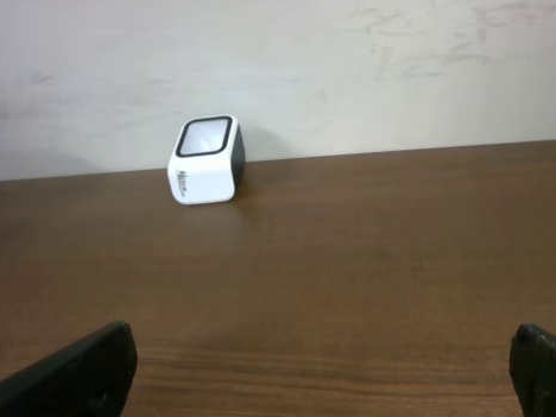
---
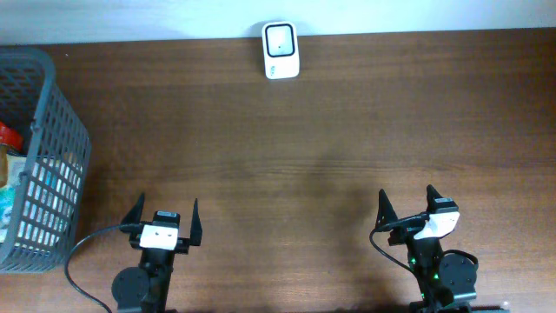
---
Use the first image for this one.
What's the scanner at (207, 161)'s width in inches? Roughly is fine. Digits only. 4
